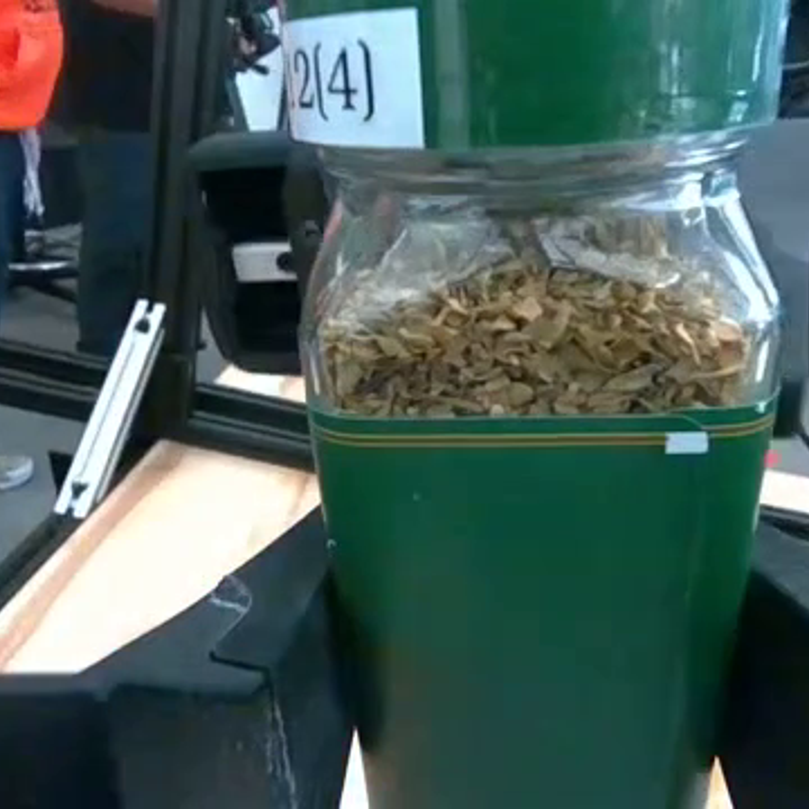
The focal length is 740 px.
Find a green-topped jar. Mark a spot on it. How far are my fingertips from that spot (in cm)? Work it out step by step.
Where the fingertips would meet: pixel (536, 523), depth ≈ 10.9 cm
Green-topped jar: pixel (535, 428), depth ≈ 6.3 cm
Ahead = object depth - fingertip depth = 6.3 - 10.9 = -4.6 cm
Right of the fingertips ≈ -0.4 cm
Down from the fingertips ≈ -1.6 cm
Total distance = √(ahead² + right² + down²) = √((-4.6)² + (-0.4)² + (-1.6)²) = 4.9 cm
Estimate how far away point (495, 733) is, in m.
0.074
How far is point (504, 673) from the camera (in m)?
0.072
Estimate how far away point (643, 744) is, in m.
0.074
